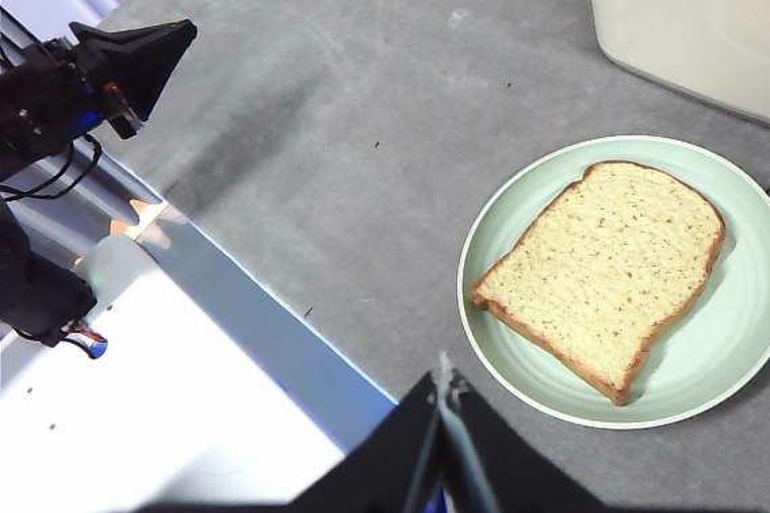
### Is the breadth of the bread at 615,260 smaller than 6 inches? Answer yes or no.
Yes.

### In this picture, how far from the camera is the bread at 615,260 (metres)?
0.380 metres.

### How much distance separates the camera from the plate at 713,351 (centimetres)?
35.6 centimetres.

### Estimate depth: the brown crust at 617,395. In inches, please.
13.7 inches.

